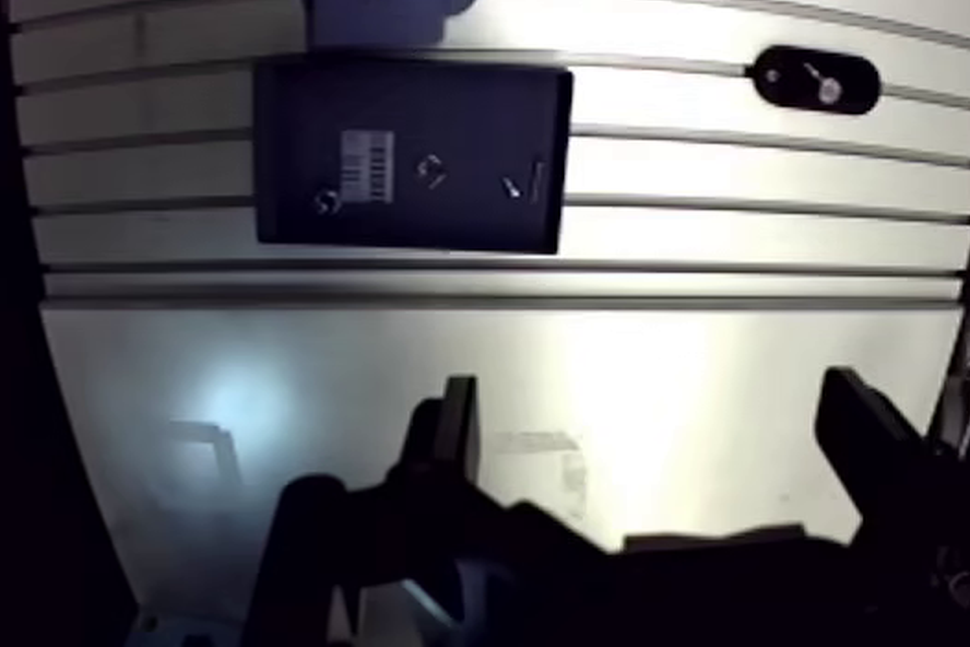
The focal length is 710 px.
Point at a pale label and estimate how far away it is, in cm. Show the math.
Location: (369, 153)
Edges: (366, 129), (366, 203)
Span in the image = 203 - 129 = 74 px
Physical span ≈ 5.1 cm
Depth = focal length · physical span / span in the image = 710 · 5.1 / 74 = 48.9 cm
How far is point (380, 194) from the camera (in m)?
0.48
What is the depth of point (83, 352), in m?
0.51
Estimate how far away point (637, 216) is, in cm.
50.7
